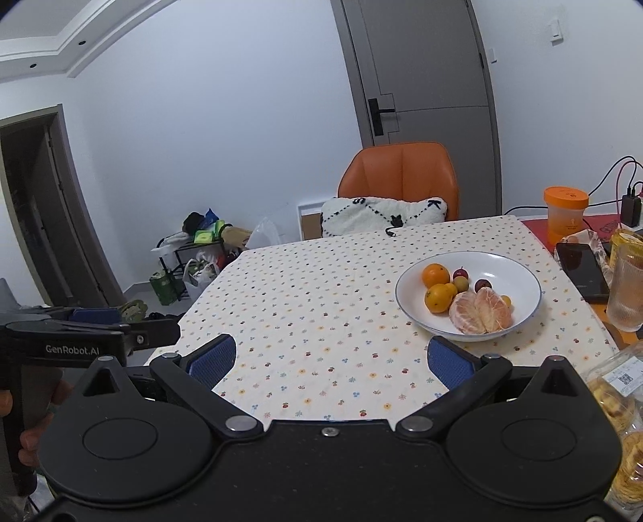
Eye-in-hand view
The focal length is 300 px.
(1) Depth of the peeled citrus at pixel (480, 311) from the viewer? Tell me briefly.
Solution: The peeled citrus at pixel (480, 311) sits about 1.1ft away.
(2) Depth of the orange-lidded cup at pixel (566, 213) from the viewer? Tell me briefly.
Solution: The orange-lidded cup at pixel (566, 213) sits about 1.4ft away.
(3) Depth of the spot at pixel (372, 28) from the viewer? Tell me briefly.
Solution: The spot at pixel (372, 28) sits about 4.5ft away.
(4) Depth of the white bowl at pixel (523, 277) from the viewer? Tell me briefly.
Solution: The white bowl at pixel (523, 277) sits about 1.2ft away.
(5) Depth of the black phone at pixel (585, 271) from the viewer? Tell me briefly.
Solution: The black phone at pixel (585, 271) sits about 1.2ft away.
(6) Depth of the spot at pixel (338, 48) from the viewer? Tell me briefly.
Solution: The spot at pixel (338, 48) sits about 4.9ft away.
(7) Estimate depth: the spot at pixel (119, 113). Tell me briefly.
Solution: The spot at pixel (119, 113) sits about 5.8ft away.
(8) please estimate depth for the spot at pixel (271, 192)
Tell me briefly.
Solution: Looks like 6.5ft.
